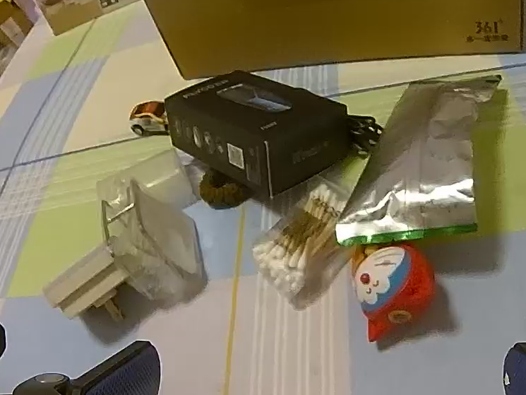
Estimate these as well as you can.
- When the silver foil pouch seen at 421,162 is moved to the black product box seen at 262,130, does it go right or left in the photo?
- left
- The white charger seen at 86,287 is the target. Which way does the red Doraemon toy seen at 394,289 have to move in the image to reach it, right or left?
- left
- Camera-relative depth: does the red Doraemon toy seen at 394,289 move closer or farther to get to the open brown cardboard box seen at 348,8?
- farther
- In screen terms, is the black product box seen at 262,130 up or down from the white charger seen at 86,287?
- up
